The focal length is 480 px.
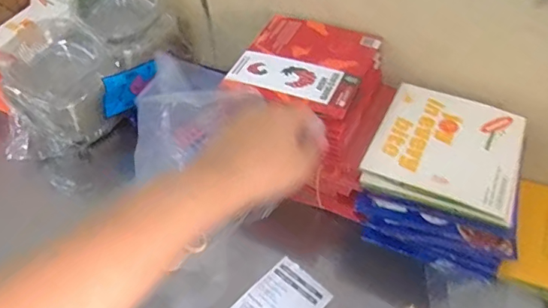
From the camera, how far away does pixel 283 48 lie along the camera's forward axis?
64.2cm

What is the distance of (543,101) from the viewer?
65.2cm

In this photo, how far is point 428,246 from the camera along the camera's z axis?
602 millimetres

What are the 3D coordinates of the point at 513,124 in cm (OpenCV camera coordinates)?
(29.7, -3.7, 60.4)

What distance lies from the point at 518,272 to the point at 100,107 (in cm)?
59.3

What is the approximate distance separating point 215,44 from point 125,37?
16.2cm

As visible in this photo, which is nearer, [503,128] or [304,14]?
[503,128]

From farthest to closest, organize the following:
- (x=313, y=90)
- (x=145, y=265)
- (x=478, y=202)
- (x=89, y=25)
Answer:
(x=89, y=25) > (x=313, y=90) > (x=478, y=202) > (x=145, y=265)

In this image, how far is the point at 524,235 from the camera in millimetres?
618

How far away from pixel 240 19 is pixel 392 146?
331 millimetres

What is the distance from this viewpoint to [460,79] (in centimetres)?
66.7

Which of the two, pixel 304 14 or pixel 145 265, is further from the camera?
pixel 304 14

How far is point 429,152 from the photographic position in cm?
56.2

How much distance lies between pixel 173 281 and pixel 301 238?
0.650ft

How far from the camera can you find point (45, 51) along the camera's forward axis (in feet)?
2.29

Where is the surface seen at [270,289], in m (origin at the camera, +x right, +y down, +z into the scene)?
(-0.004, 0.161, 0.573)

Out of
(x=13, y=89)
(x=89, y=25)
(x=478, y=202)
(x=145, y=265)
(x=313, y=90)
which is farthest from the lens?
(x=89, y=25)

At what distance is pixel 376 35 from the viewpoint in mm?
664

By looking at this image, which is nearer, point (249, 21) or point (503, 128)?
point (503, 128)

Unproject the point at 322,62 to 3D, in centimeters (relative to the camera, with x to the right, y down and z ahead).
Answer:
(6.3, -11.7, 62.2)

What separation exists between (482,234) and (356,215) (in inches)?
5.90

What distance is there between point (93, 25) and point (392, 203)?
0.51 metres

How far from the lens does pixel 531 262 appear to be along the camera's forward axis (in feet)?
1.93
